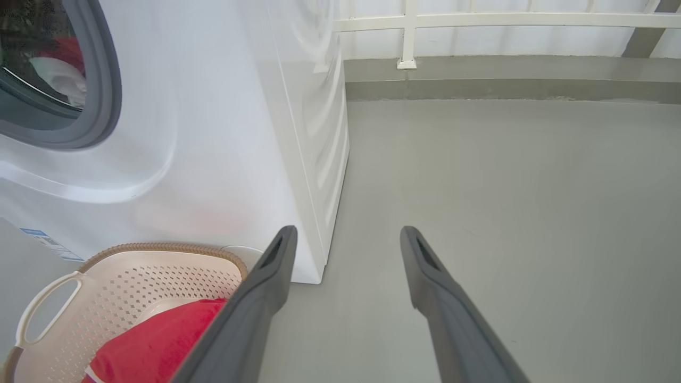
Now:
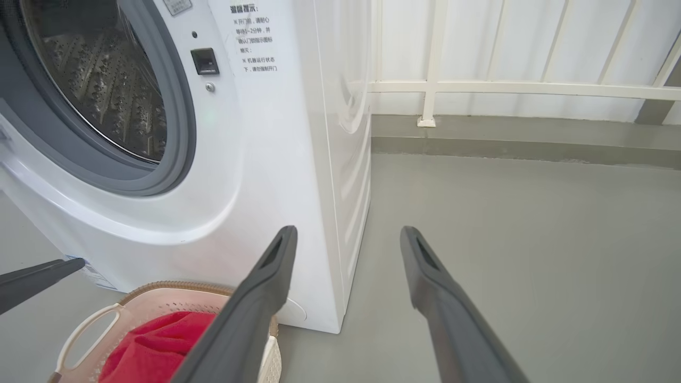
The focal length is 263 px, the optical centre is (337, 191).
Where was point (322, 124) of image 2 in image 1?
[264, 29]
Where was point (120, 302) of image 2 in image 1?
[80, 269]
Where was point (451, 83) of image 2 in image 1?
[432, 16]
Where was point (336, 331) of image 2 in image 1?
[317, 281]
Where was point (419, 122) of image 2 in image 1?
[399, 64]
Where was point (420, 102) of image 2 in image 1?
[399, 42]
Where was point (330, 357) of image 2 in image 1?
[312, 306]
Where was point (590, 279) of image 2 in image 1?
[572, 212]
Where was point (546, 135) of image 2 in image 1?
[531, 72]
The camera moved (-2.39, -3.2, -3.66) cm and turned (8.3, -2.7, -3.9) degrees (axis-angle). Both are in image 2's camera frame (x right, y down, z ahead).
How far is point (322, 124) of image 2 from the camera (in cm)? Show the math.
In image 1: (264, 29)
Lens distortion: small
With the camera's turn undone = (264, 29) rotated by (-8.3, 2.7, 3.9) degrees = (291, 75)
Disparity in y = 75 - 124 = -49 px
Pixels from centre = 75 - 191 = -116 px
Depth = (focal length × move down - pixels from centre × move ahead) / disparity = (263 × (-3.2) - (-116) × (-3.66)) / (-49) = (-841.6 - 424.56) / (-49) = -1266.16 / (-49) = 25.8 cm
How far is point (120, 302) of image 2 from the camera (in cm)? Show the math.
In image 1: (80, 269)
Lens distortion: too large to triangulate
Depth by eye ≈ 40.6 cm
